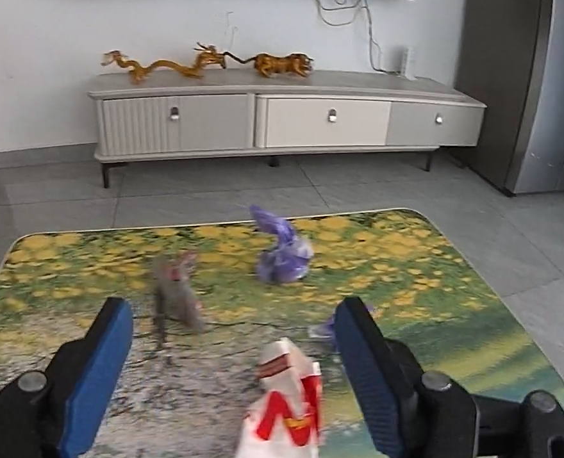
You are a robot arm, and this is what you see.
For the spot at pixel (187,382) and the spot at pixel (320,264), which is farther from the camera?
spot at pixel (320,264)

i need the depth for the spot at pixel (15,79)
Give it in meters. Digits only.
1.36

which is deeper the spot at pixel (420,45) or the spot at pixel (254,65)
spot at pixel (420,45)

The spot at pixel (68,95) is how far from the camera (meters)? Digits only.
1.48

